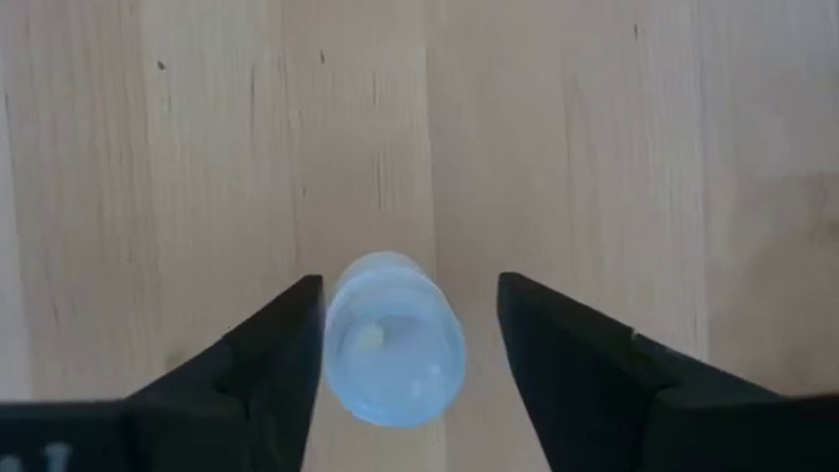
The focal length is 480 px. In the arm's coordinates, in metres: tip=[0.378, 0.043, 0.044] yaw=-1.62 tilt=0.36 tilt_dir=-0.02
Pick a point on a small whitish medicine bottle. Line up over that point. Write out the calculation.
Small whitish medicine bottle: at (394, 342)
Where the gripper would land: (402, 275)
Error right in the image ≈ -0.004 m
Error up in the image ≈ -0.012 m
Image right, in the arm's axes = (cos(yaw), sin(yaw)) = (cos(-1.62), sin(-1.62)) = (-0.049, -0.999)
Image up, in the arm's axes = (-sin(yaw), cos(yaw)) = (0.999, -0.049)
Move = error right * image right + error up * image up = -0.004 * (-0.049, -0.999) + (-0.012) * (0.999, -0.049) = (-0.012, 0.005) m
Target = tip + move = (0.378, 0.043) + (-0.012, 0.005) = (0.366, 0.048) m
Distance to move = sqrt((-0.012)^2 + 0.005^2) = 0.013 m
Lined up before moving (within 0.02 m)? 0.013 < 0.02, so yes
